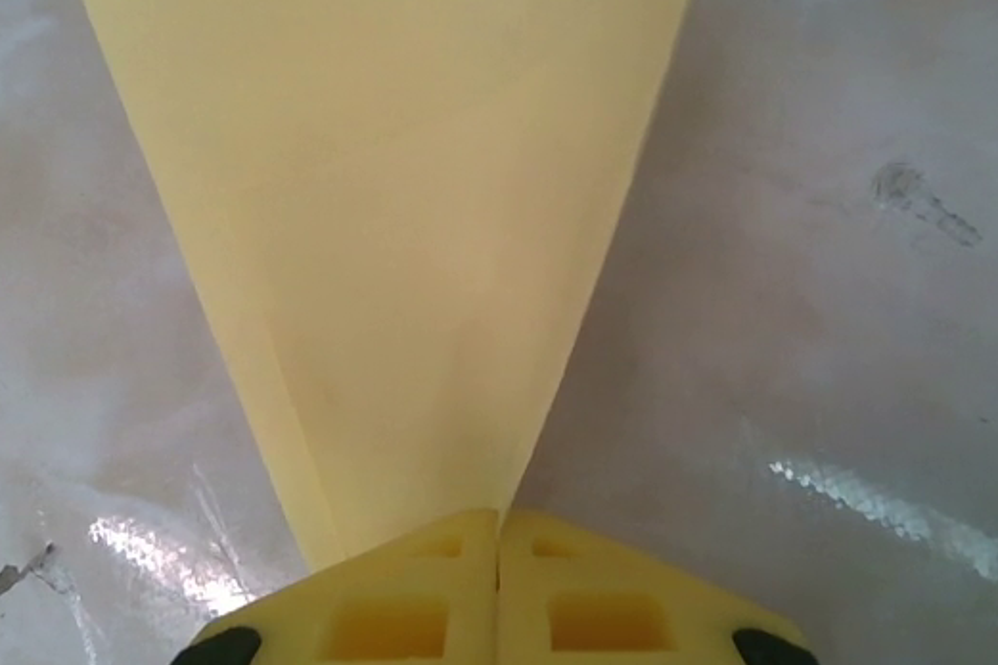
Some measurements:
**gripper has to go right for the yellow sheet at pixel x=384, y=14?**
no

**How far ahead of the fingertips, along the gripper's axis, is the yellow sheet (meters)? Just the number.**
0.044

